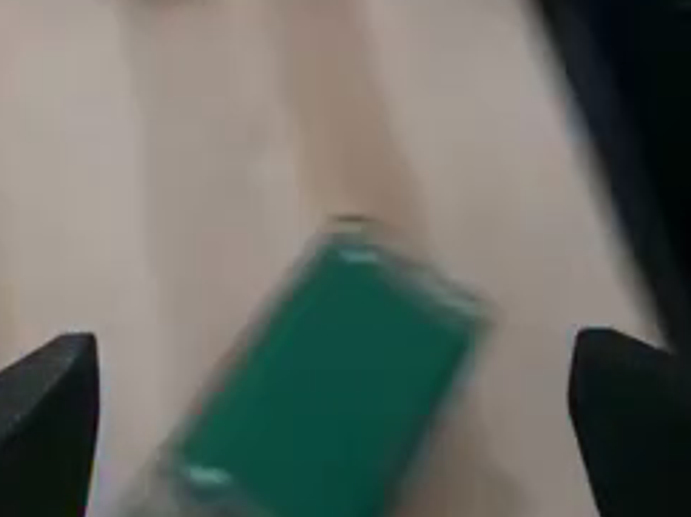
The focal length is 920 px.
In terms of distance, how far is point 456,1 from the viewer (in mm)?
312

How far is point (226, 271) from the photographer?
237mm

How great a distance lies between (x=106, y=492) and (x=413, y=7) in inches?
7.28

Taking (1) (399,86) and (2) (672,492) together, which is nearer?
(2) (672,492)

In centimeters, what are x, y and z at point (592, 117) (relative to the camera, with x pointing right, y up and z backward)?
(8.0, 4.6, -30.9)

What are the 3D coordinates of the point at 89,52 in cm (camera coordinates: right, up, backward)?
(-7.2, 5.8, -25.1)

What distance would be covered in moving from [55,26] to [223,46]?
49mm

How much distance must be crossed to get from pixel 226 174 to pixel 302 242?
2.8 centimetres

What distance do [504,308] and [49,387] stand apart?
19.2 cm

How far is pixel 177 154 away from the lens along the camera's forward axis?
247 mm

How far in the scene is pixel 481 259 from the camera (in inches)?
10.57

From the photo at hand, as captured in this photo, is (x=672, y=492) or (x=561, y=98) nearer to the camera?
(x=672, y=492)

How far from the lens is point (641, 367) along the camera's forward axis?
9.7 cm

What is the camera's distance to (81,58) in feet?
0.817

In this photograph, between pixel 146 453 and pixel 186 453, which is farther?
pixel 146 453

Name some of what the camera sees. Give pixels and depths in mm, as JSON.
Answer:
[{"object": "green food packet", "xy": [317, 433], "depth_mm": 181}]

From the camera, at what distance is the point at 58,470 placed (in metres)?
0.088

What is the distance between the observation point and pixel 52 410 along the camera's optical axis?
85 millimetres
